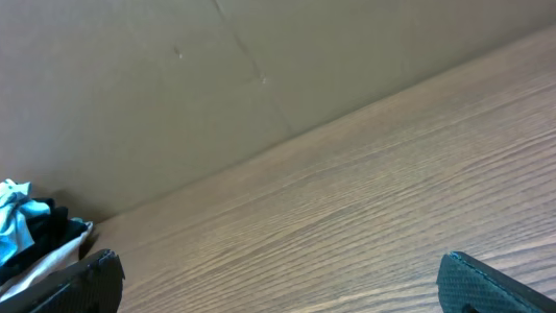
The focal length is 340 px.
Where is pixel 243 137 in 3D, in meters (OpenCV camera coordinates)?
(-0.066, -0.038, 0.656)

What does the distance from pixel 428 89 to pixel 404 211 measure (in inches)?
11.01

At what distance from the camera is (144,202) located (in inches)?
30.01

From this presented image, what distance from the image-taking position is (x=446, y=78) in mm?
543

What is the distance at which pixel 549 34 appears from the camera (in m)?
0.494

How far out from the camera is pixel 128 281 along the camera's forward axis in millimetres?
518

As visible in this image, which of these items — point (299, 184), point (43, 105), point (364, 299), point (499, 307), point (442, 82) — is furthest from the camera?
point (43, 105)

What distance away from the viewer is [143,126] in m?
0.651

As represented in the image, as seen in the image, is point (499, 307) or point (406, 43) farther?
point (406, 43)

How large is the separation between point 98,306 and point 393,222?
31.1 centimetres

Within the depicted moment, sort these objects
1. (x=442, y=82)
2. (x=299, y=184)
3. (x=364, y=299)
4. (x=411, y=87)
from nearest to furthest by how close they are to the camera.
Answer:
(x=364, y=299) < (x=299, y=184) < (x=442, y=82) < (x=411, y=87)

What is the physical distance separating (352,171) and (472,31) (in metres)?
0.319

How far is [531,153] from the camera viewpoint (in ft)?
1.083

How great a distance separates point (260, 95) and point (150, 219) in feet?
1.068

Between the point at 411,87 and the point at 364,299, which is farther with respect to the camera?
the point at 411,87

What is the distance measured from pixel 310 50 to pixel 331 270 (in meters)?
0.366

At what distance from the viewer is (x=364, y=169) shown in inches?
17.73

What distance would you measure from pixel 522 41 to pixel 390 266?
1.484 feet

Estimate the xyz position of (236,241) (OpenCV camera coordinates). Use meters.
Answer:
(-0.056, 0.115, 0.463)

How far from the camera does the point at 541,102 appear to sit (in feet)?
1.259

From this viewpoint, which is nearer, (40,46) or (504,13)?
(504,13)

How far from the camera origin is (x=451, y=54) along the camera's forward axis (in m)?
0.558

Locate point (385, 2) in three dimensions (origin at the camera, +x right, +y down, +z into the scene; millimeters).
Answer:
(168, -240, 516)
